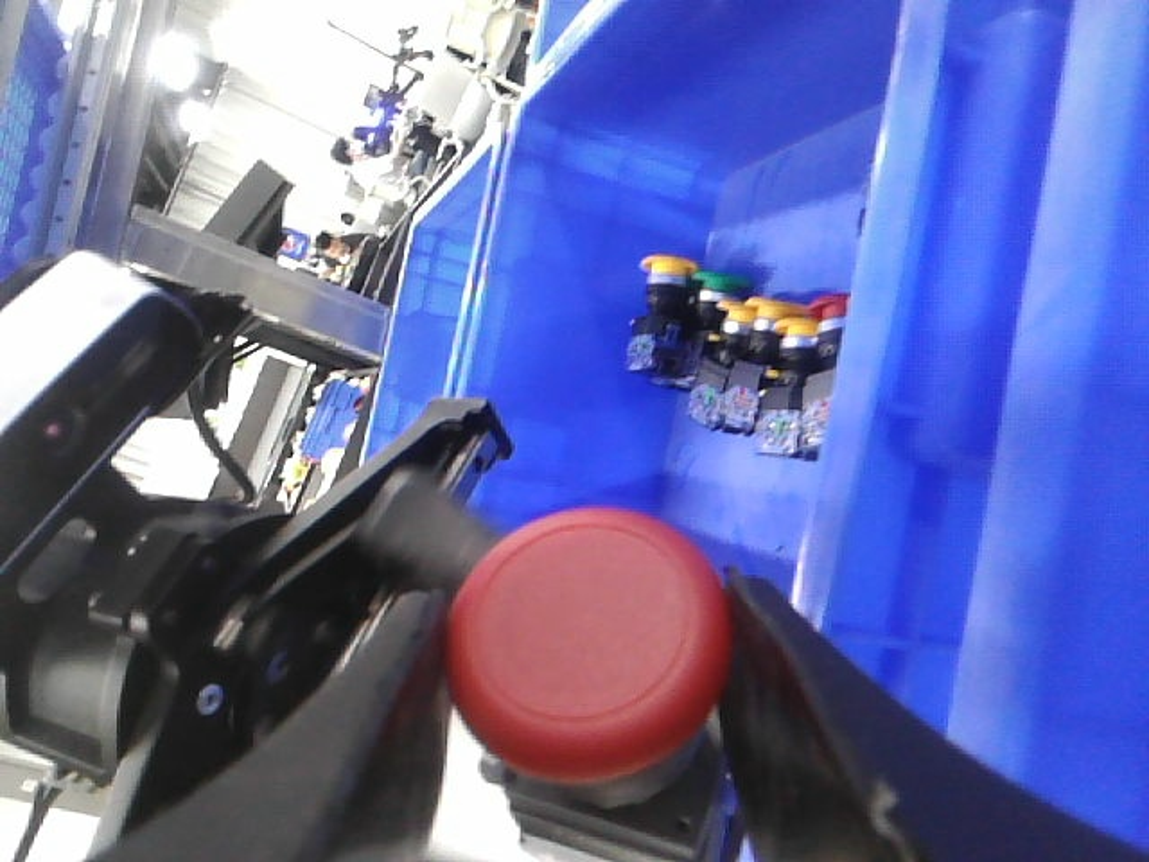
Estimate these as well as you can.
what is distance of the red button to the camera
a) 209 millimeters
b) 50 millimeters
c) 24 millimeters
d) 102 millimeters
d
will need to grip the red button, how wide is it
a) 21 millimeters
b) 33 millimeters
b
